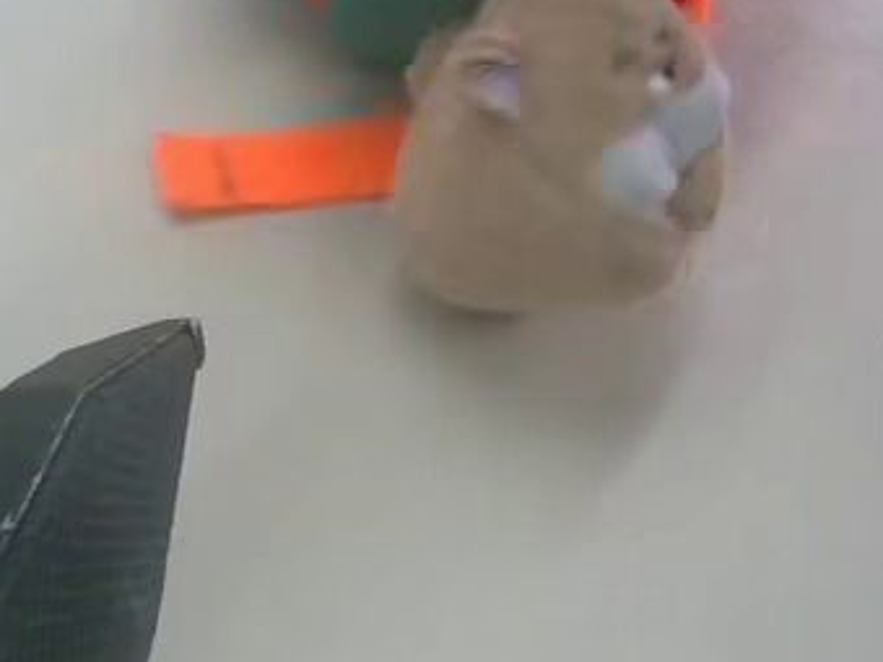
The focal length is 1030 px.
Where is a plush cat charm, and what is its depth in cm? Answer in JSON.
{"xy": [559, 170], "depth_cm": 20.8}
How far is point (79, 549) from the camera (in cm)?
7.0
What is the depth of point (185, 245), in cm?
24.1
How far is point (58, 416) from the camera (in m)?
0.07
